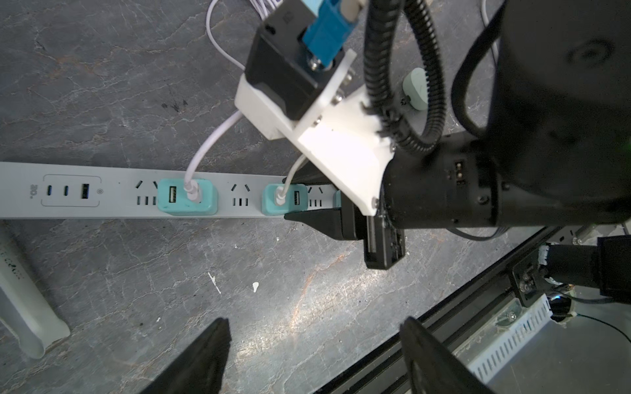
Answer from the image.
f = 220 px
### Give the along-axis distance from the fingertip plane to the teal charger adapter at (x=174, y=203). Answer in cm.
approximately 9.9 centimetres

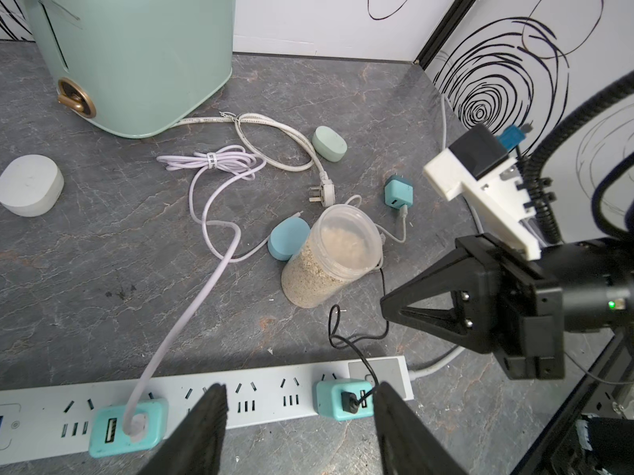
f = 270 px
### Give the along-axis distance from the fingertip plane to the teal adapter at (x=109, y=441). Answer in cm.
approximately 3.5 centimetres

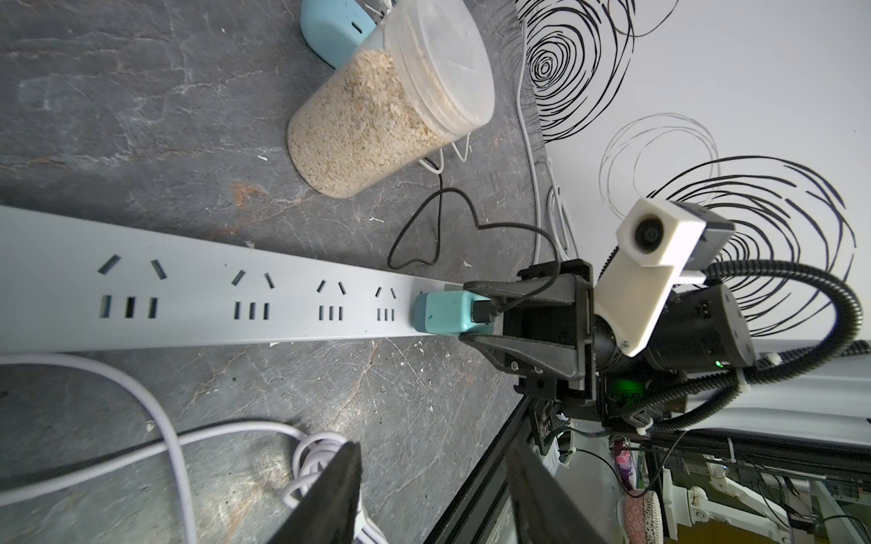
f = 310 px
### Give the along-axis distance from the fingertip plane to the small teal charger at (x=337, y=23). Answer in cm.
approximately 19.6 centimetres

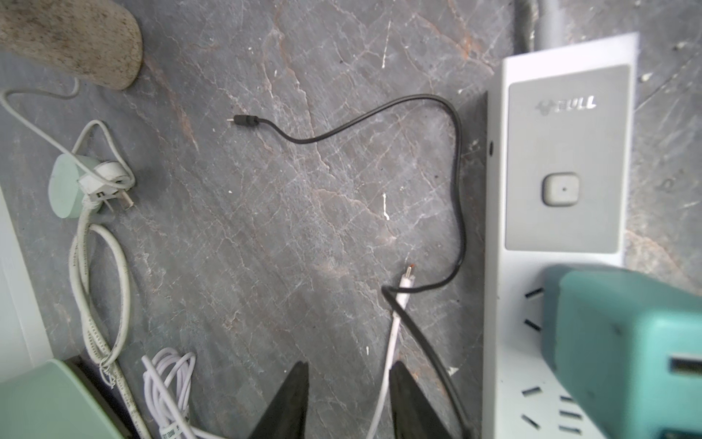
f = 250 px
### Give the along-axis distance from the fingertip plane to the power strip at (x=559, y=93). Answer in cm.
approximately 4.4 centimetres

